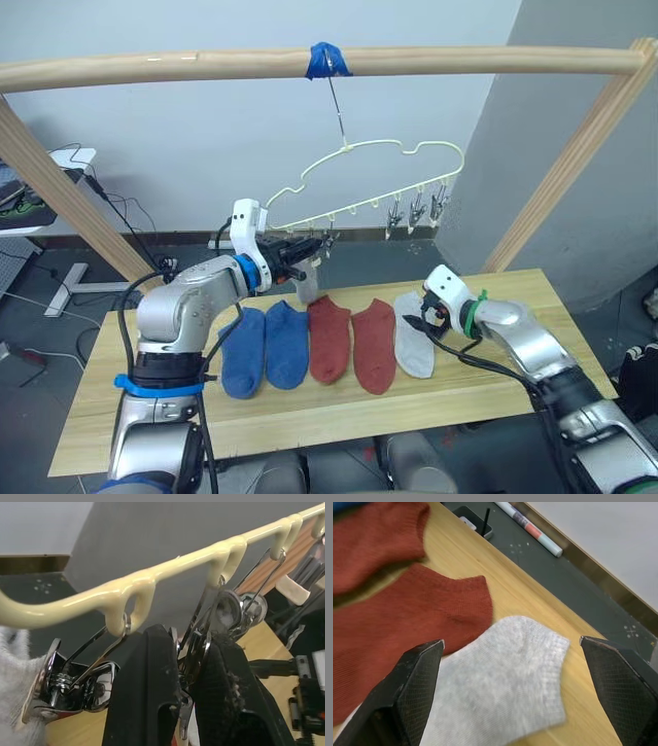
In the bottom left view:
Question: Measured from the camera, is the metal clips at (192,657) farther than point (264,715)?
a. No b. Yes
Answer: b

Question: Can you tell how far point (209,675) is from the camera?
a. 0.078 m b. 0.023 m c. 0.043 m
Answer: a

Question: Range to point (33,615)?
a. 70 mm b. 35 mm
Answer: a

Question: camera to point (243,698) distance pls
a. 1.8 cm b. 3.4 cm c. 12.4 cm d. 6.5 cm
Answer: d

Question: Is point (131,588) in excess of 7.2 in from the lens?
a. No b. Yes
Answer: a

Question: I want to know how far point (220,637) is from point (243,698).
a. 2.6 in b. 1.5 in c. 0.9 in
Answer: c

